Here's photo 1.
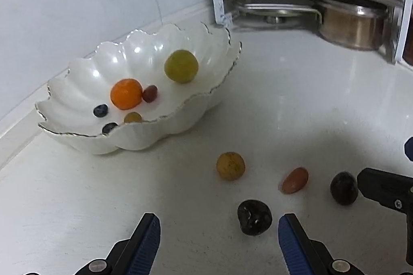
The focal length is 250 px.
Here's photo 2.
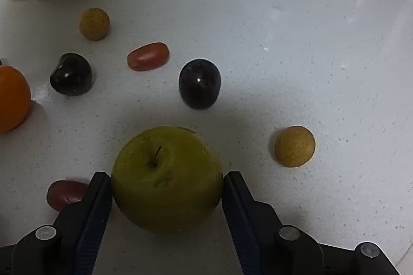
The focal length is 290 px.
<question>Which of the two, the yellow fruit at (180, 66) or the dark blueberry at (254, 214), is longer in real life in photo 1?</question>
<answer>the yellow fruit</answer>
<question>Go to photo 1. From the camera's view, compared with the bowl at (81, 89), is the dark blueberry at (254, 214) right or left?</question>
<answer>right</answer>
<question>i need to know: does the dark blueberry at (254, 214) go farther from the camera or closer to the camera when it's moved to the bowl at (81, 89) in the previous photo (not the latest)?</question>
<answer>farther</answer>
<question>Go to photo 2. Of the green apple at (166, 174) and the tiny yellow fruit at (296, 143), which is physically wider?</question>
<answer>the green apple</answer>
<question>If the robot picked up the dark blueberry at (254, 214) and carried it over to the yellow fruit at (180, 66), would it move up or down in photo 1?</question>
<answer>up</answer>
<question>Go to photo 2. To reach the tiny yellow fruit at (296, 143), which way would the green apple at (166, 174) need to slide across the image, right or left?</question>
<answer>right</answer>
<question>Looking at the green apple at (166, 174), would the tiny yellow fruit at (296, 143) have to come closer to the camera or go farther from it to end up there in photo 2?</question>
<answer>closer</answer>
